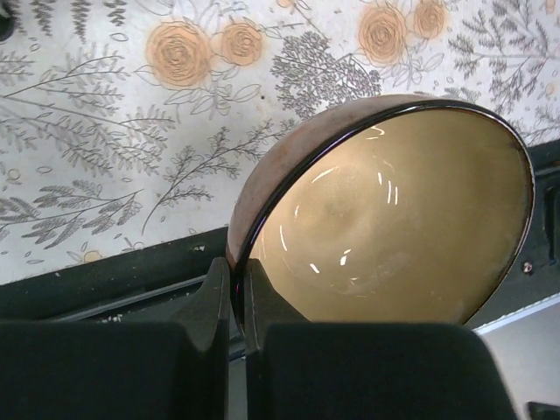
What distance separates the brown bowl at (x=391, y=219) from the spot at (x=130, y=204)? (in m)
~0.155 m
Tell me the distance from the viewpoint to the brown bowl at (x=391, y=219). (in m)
~0.197 m
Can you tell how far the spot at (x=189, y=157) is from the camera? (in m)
~0.240 m
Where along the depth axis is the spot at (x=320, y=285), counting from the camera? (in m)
~0.192 m
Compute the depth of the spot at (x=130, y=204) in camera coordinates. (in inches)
~9.1 in
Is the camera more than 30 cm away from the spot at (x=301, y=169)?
no
